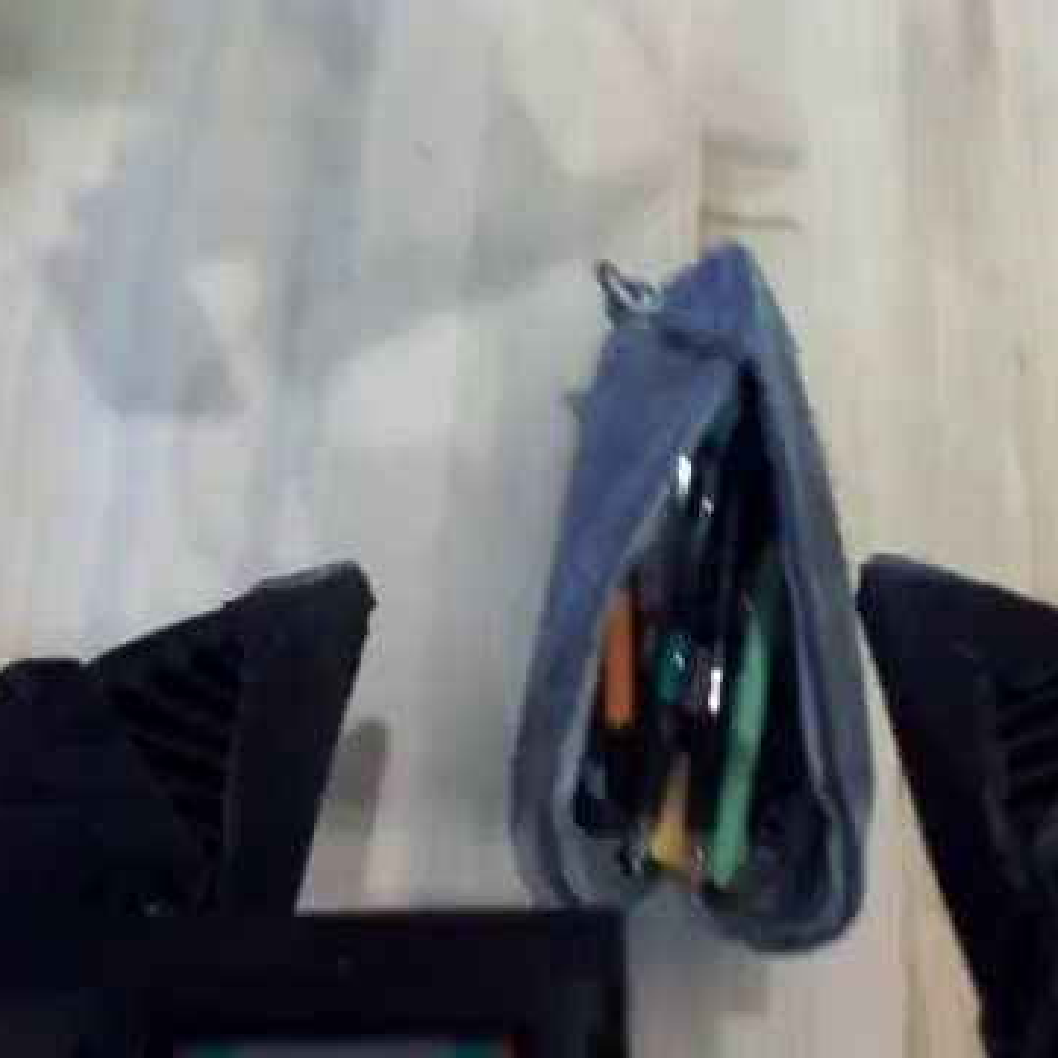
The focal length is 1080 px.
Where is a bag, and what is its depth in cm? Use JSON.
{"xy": [692, 636], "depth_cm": 36.2}
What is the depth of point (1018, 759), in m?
0.13
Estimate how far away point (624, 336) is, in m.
0.40
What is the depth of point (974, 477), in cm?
44.2
